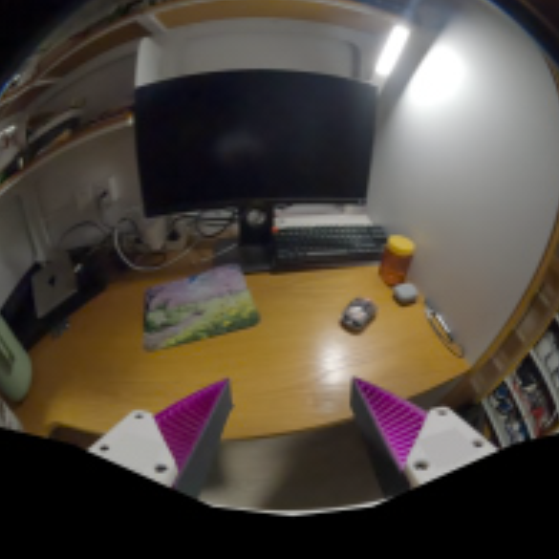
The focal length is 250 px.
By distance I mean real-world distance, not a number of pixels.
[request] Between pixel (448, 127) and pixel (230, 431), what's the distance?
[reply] About 0.744 m, straight-line.
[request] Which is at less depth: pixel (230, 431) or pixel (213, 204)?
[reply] Pixel (230, 431) is closer.
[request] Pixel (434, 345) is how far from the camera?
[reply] 0.474 m or so.
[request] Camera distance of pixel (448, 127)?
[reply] Roughly 0.382 m.
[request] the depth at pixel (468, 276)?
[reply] Depth: 0.426 m.
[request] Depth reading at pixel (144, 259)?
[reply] Roughly 0.715 m.
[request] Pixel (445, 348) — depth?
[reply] It's roughly 0.465 m from the lens.
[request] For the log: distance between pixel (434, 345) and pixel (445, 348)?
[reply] I get 0.032 m.
